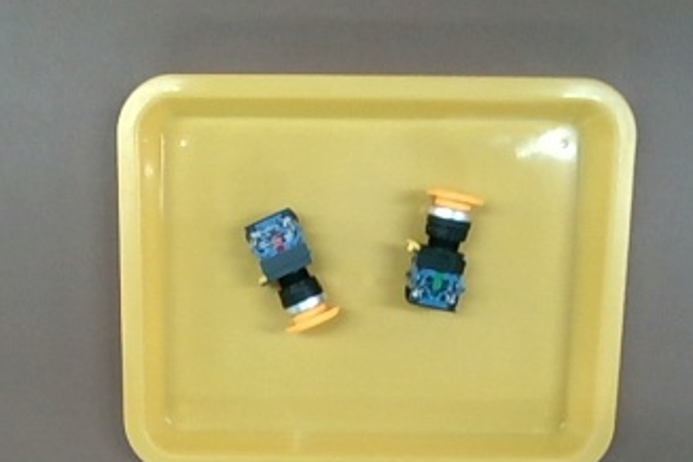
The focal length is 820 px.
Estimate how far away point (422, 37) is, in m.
0.54
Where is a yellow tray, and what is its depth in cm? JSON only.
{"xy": [501, 386], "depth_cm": 57.5}
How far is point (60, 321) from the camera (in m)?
0.57
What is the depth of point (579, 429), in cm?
56.3
